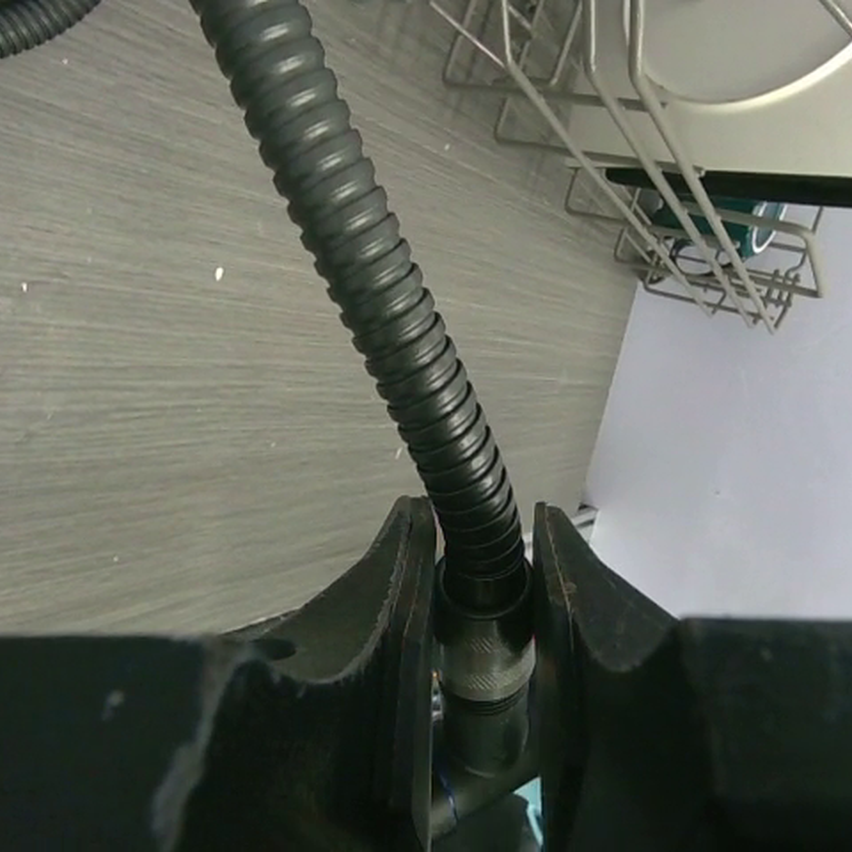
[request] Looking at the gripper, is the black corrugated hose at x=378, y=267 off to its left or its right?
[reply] Left
